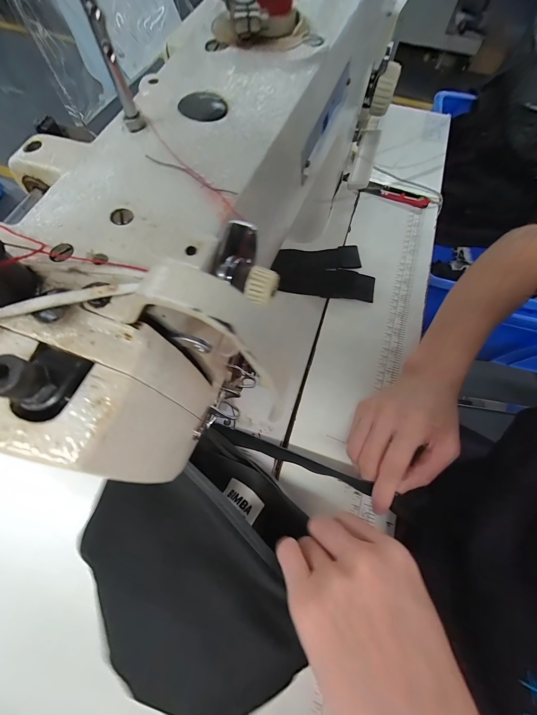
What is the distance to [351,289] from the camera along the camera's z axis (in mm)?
338

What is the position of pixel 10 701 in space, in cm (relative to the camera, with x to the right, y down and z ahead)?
(-20.2, 26.9, 21.9)

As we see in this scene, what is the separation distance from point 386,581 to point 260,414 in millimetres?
173

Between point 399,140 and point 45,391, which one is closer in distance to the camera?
point 45,391

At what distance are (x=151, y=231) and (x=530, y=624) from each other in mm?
339

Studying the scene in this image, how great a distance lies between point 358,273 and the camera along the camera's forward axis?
35.1 cm

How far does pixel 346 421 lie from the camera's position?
288 mm

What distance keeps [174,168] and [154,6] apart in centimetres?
54.2

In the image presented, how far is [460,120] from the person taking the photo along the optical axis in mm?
573

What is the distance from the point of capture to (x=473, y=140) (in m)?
0.565

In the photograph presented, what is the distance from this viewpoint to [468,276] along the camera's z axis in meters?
0.318

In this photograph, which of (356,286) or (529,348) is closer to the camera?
(356,286)

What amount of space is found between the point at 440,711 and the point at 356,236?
409mm

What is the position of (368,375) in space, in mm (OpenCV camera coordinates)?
(109, 20, 308)

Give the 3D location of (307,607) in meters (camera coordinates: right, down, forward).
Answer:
(0.019, 0.124, 0.139)

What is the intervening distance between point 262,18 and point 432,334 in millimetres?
275

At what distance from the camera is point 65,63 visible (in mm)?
342

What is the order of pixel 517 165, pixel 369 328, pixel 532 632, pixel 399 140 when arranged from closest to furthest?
pixel 532 632
pixel 369 328
pixel 399 140
pixel 517 165

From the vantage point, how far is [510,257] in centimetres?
30.3

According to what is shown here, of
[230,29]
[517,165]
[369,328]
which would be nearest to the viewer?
[230,29]

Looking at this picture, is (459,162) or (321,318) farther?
(459,162)

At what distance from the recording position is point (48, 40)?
325 mm

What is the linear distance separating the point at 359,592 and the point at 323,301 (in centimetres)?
27.5
